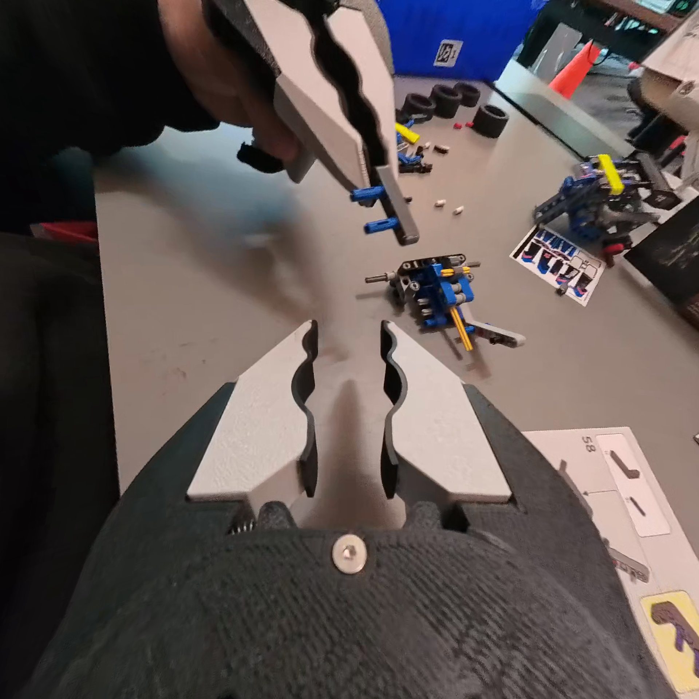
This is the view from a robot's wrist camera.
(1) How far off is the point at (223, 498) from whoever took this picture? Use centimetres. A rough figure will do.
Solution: Approx. 6 cm.
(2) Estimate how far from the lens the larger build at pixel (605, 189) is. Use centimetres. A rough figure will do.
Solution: Approx. 26 cm.
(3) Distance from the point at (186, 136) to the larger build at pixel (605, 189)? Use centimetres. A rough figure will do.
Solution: Approx. 38 cm.
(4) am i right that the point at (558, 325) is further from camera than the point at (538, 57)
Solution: No.
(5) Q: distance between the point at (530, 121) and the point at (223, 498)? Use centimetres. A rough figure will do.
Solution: Approx. 64 cm.
